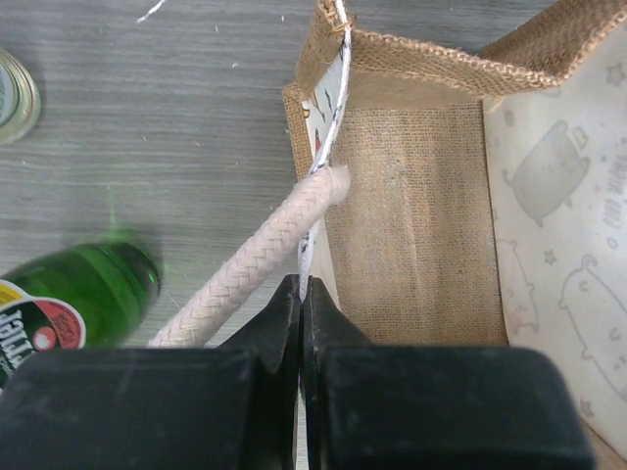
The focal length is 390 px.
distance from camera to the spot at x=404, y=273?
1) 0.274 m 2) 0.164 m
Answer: 1)
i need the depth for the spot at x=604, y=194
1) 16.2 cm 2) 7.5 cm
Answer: 1)
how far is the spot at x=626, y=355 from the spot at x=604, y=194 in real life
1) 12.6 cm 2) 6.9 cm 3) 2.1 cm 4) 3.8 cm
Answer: 2)
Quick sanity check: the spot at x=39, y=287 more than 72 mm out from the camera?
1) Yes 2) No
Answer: 1)
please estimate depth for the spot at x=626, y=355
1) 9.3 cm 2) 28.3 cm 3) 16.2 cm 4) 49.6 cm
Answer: 3)
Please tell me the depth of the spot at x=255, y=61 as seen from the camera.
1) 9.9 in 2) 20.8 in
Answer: 1)
